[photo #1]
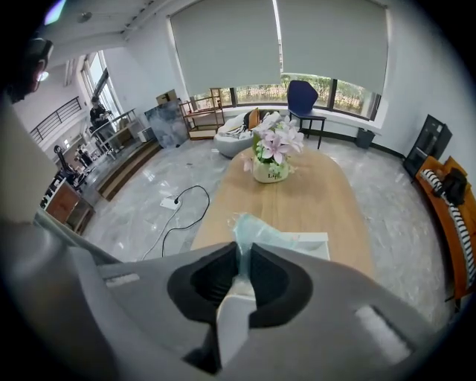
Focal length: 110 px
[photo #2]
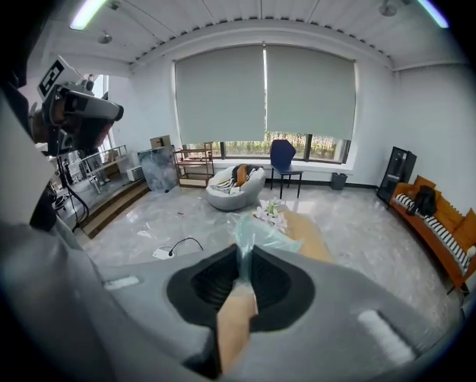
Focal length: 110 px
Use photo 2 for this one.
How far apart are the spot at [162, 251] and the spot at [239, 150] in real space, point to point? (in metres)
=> approximately 2.16 m
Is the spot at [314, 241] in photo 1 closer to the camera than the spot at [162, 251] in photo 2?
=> yes
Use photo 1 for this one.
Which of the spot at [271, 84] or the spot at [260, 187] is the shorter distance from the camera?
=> the spot at [260, 187]
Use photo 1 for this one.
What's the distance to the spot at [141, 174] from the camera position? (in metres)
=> approximately 1.49 m
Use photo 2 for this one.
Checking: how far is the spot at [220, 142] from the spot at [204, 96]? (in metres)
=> approximately 0.98 m
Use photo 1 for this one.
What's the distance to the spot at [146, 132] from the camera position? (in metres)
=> approximately 1.95 m
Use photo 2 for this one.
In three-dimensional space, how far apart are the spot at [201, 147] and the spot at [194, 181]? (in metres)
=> approximately 0.83 m
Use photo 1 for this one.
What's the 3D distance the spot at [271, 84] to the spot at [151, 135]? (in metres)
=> approximately 2.73 m
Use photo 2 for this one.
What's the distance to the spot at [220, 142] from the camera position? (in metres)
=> approximately 2.22 m
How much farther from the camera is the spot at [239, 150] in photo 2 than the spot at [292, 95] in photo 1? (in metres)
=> 1.16 m
